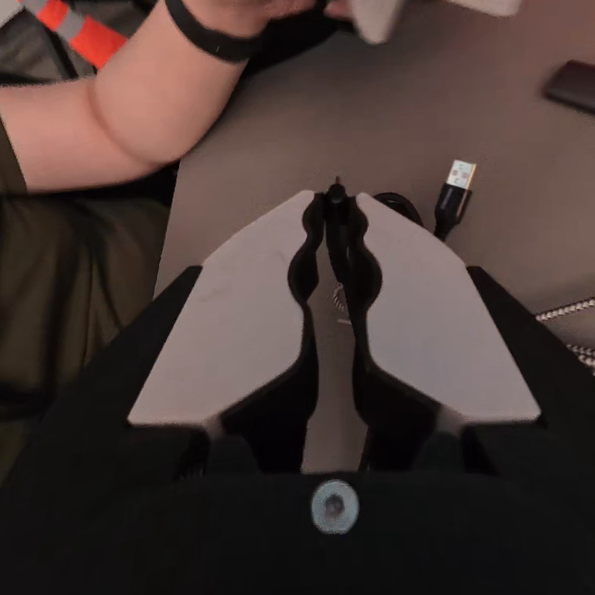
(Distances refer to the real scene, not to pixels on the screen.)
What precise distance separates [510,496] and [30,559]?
0.192ft

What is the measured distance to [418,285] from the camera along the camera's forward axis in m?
0.09

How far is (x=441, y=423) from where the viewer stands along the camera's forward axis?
0.220ft

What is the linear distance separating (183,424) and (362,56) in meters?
0.29

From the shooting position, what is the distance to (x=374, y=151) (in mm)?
252

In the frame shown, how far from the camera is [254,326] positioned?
8.4 cm

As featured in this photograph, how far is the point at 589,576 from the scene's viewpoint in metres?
0.05

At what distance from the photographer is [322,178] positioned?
0.903ft

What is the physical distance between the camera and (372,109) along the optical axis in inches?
10.20

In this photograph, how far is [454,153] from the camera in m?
0.22

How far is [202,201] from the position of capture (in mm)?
347

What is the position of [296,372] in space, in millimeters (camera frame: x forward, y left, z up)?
(75, -1, -12)

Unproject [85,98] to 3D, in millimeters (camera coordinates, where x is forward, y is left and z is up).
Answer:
(350, 182, 176)

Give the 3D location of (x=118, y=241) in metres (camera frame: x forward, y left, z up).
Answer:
(0.442, 0.181, 0.064)
